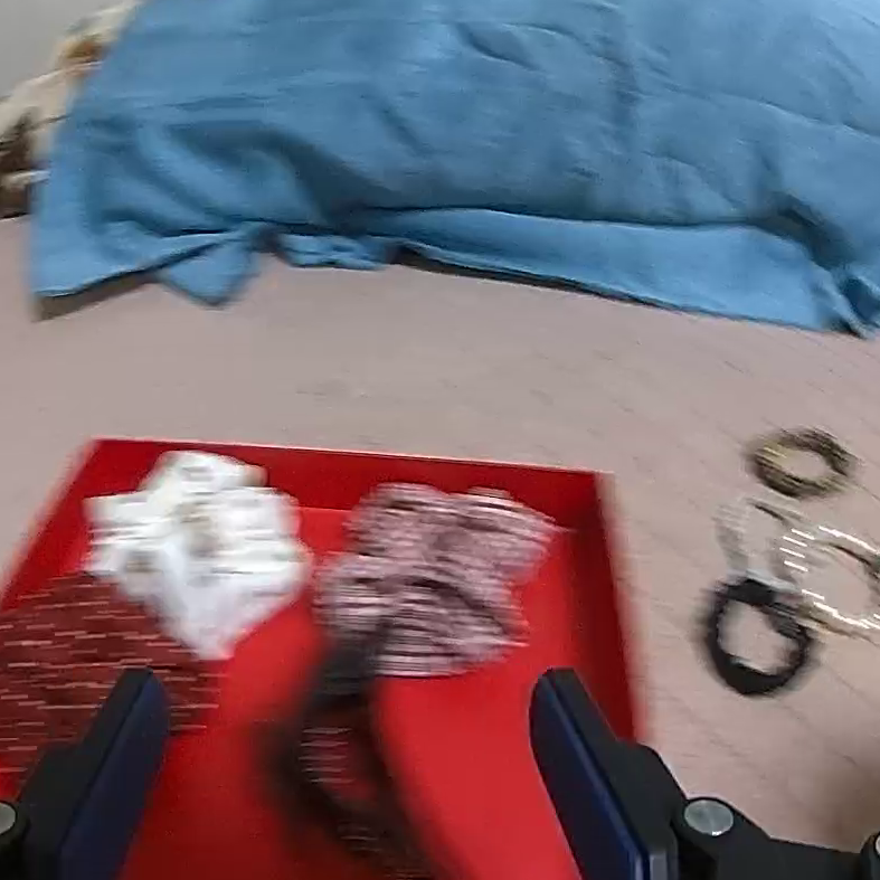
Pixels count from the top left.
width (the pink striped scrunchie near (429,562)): 7 cm
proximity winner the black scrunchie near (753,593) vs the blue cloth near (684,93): The black scrunchie
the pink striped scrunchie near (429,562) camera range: 25 cm
